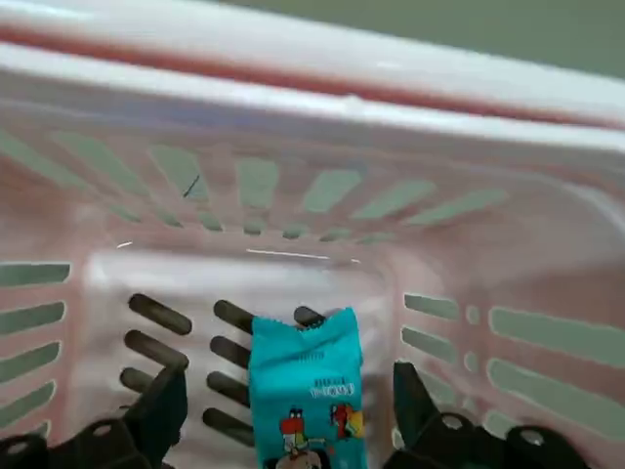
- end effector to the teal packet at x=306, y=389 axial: 8 mm
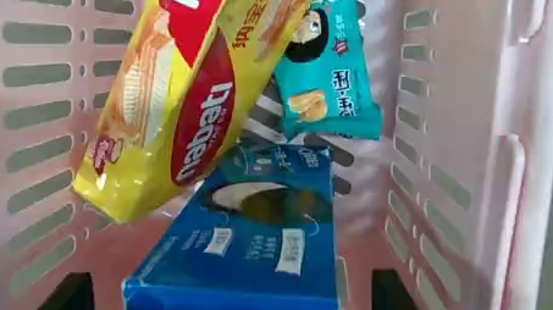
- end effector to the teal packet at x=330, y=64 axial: 103 mm
